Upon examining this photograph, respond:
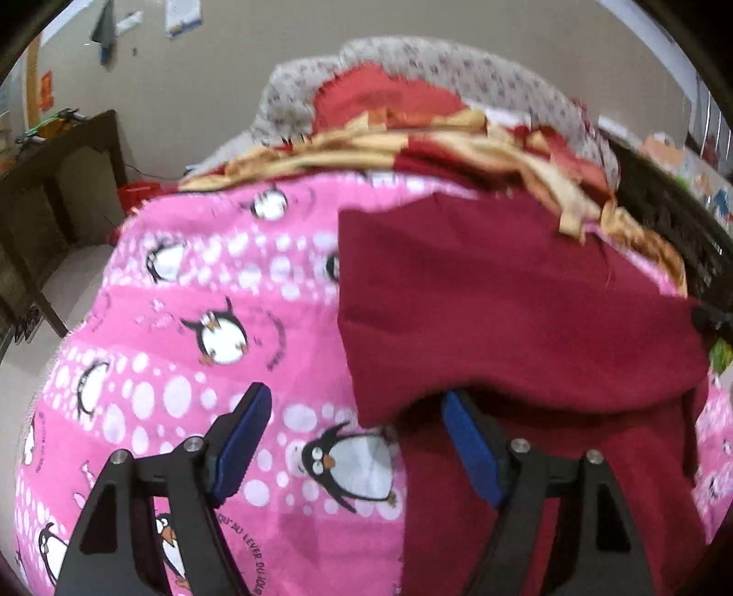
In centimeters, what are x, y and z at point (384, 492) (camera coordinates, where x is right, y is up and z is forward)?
(1.7, -9.8, 13.2)

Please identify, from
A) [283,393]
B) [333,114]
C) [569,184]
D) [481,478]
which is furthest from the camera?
[333,114]

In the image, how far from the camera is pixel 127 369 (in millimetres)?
135

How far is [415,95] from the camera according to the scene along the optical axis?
1.620 ft

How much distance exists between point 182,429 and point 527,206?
330 mm

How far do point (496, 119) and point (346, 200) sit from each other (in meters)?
0.679

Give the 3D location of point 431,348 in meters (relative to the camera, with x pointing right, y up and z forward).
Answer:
(0.042, -0.019, 0.148)

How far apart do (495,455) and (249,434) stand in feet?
0.267

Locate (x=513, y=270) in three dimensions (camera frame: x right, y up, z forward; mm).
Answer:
(121, 33, 187)

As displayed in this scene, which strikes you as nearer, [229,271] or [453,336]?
[453,336]

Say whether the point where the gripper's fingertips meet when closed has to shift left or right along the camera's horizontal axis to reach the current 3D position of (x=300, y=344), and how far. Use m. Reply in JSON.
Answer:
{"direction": "left", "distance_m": 0.034}

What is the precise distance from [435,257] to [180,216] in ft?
0.797

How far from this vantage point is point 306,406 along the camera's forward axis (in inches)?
6.10

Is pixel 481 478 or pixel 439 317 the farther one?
pixel 439 317

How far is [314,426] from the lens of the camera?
0.149m

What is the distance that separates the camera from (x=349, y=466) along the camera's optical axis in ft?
0.455

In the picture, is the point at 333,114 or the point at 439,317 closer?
the point at 439,317

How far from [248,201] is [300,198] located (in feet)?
0.171

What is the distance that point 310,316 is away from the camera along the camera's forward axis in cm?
19.2

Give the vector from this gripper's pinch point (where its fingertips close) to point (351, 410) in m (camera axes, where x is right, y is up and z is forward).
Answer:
(-0.002, -0.022, 0.029)

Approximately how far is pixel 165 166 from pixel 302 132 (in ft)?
2.932

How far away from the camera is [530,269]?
0.621 feet

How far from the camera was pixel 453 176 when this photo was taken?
0.892 feet

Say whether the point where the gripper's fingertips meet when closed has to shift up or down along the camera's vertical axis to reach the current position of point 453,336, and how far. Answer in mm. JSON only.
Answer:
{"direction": "up", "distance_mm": 22}

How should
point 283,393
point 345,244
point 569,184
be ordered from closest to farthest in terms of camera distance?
point 283,393 < point 345,244 < point 569,184

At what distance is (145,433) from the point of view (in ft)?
0.389

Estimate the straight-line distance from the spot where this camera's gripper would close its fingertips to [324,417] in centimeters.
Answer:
3.8
